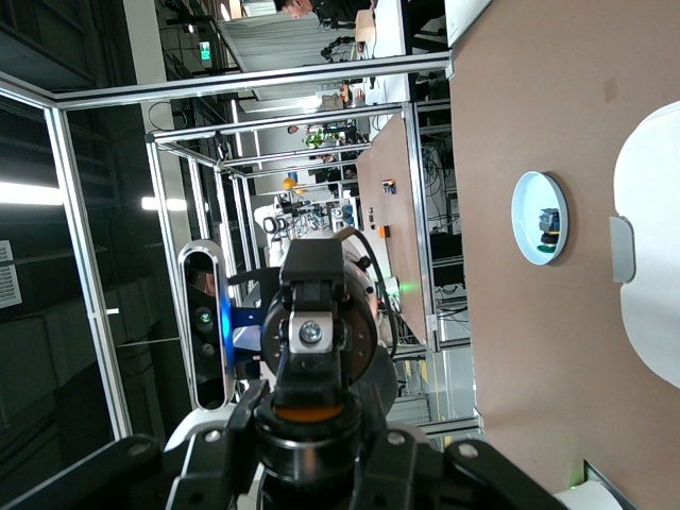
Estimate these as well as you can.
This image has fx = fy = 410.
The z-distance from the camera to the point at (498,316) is 108.9 cm.
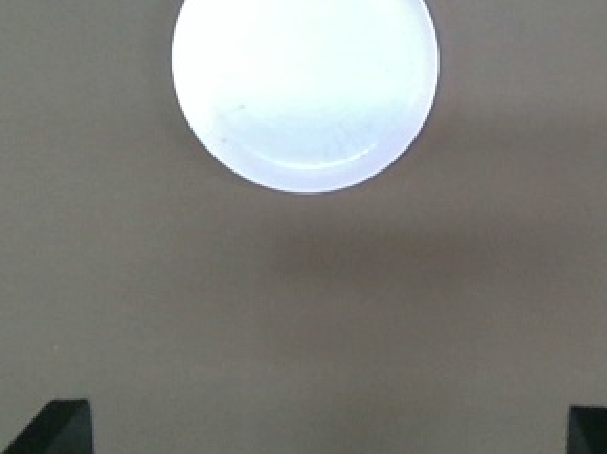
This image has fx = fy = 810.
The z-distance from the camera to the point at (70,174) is 61.2 cm.
